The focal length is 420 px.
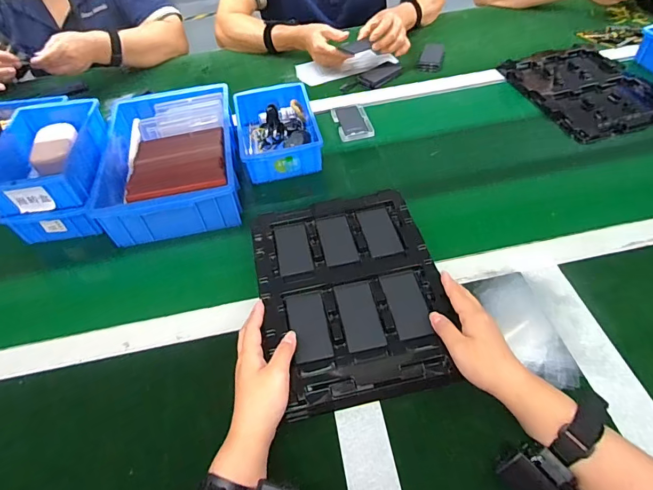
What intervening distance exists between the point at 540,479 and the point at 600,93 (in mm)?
741

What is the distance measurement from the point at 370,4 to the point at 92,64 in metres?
0.70

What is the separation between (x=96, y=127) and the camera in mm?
677

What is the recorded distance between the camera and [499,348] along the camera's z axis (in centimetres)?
40.9

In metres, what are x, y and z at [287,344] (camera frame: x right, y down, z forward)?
(-0.041, 0.104, 0.439)

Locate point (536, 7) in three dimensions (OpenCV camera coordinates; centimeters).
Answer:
(52.6, -59.4, 104.0)

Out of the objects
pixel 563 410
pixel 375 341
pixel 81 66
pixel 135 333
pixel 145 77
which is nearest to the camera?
pixel 563 410

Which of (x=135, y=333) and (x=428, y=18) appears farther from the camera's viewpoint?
(x=428, y=18)

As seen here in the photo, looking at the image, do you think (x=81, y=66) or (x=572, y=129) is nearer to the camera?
(x=572, y=129)

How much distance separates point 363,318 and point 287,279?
109mm

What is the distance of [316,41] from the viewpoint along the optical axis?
878mm

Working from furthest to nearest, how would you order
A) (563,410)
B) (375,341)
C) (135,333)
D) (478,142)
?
(478,142)
(135,333)
(375,341)
(563,410)

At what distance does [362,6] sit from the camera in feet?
3.61

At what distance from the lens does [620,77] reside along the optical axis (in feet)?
2.71

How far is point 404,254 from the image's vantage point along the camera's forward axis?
531 millimetres

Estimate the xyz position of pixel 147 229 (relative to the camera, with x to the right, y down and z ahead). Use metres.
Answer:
(-0.265, -0.022, 0.615)

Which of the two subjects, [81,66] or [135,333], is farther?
[81,66]

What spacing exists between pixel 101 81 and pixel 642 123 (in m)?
1.11

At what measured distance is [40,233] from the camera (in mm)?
635

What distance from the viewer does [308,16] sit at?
3.582 ft

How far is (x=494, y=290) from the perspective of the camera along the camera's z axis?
0.53 meters

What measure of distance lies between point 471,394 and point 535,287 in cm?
18.7

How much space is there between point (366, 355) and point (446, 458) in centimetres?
12.3
